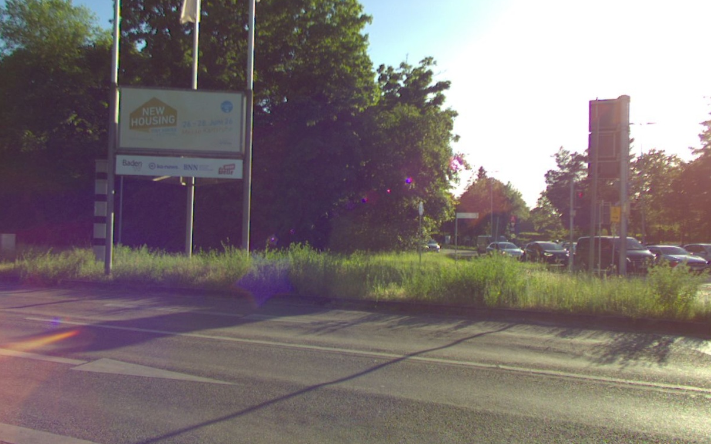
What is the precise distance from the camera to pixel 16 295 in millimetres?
11982

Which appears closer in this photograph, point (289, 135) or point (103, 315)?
point (103, 315)

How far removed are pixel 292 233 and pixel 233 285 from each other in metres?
19.9

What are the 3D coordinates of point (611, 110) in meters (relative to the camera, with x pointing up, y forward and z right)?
(4.68, 26.17, 10.95)

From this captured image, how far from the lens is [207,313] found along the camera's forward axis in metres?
9.78

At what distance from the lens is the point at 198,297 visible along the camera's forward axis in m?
11.7

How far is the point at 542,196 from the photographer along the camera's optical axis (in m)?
77.8

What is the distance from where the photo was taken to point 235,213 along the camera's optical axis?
30.7 meters

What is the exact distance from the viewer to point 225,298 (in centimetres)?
1143

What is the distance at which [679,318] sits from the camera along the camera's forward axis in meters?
9.02

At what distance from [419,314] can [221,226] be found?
23.6 metres

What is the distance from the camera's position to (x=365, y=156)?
33194mm

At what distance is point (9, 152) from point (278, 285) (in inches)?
1209

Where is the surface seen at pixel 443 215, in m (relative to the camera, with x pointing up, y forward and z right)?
(0.38, 34.63, 5.03)

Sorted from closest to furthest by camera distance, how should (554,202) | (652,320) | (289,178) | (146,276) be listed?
(652,320) < (146,276) < (289,178) < (554,202)

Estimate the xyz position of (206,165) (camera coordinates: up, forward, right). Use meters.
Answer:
(1.32, 13.83, -3.59)

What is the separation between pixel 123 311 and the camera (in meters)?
9.74

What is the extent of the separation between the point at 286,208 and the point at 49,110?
2108 cm

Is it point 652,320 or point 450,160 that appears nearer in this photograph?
point 652,320

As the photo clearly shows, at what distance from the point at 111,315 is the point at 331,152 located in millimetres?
22812

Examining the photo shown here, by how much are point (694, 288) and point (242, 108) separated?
32.4ft

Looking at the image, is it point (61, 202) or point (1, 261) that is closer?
point (1, 261)

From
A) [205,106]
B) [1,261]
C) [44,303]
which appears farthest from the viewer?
[1,261]
